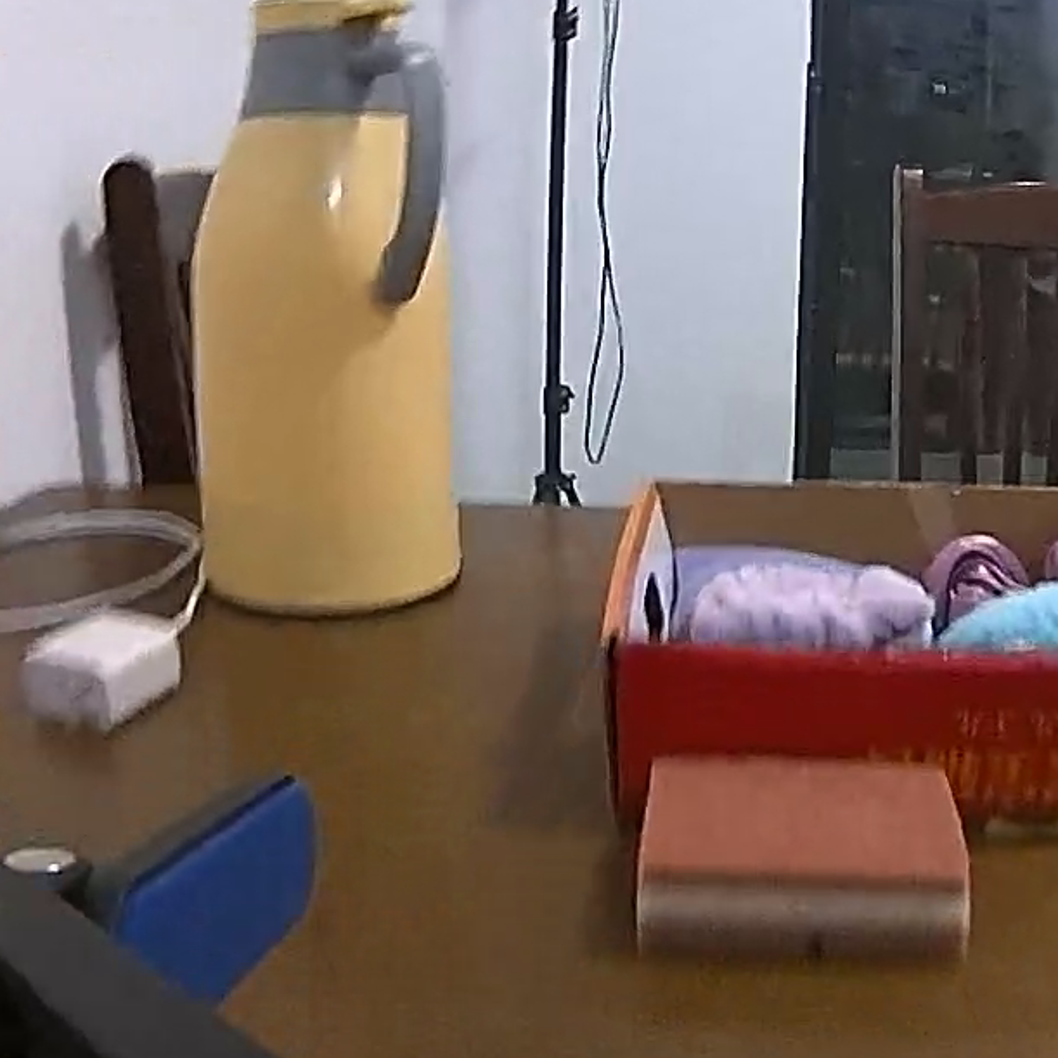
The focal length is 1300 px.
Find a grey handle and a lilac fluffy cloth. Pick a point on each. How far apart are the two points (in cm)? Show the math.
Grey handle: pixel (425, 182), depth ≈ 58.6 cm
Lilac fluffy cloth: pixel (771, 605), depth ≈ 53.9 cm
Offset across the image ≈ 24.9 cm
Depth offset = 58.6 - 53.9 = 4.7 cm
Straight-line distance = sqrt(offset across the image^2 + depth offset^2) = sqrt(24.9^2 + 4.7^2) = 25.3 cm
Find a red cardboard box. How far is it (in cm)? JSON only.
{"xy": [1031, 736], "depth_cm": 43.6}
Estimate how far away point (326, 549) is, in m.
0.631
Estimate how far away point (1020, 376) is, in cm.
155.8
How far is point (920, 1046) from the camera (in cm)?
32.9
